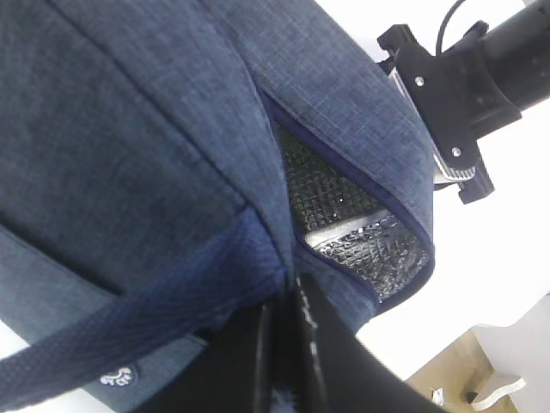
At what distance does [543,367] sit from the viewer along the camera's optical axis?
1.269 meters

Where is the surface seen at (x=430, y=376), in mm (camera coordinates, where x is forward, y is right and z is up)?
(1310, 476, -563)

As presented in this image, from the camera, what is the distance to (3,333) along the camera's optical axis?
0.732 ft

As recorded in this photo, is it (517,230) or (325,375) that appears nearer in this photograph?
(325,375)

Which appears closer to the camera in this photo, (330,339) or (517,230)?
(330,339)

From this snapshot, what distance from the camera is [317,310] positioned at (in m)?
0.098

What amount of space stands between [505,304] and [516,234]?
0.258 ft

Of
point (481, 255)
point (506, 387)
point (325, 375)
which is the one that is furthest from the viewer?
point (506, 387)

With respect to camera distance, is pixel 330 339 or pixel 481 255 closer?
pixel 330 339

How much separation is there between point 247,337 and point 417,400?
0.121ft

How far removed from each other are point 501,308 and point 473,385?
117.0 cm

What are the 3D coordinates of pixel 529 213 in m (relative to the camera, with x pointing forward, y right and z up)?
(0.468, 0.279, -0.023)

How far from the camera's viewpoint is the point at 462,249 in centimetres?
40.4

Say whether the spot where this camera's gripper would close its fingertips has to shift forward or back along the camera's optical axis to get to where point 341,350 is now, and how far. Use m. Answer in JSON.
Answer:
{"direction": "back", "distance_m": 0.036}

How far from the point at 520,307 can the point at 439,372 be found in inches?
41.26

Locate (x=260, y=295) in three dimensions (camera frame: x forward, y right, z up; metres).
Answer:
(0.100, -0.003, -0.024)

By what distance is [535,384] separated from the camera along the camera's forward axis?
1312 mm

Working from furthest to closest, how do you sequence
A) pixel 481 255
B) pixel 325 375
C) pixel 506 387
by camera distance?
pixel 506 387 > pixel 481 255 > pixel 325 375

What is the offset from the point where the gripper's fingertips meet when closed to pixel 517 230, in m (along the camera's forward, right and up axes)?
(0.330, 0.253, -0.004)

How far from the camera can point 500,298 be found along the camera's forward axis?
1.345 feet

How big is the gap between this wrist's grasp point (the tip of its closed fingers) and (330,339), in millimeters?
34

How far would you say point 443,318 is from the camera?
367mm

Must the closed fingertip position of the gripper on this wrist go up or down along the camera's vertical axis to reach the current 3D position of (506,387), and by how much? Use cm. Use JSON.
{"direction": "down", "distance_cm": 57.5}

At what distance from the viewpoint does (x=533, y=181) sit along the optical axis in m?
0.489

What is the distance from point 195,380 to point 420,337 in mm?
317

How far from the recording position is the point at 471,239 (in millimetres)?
414
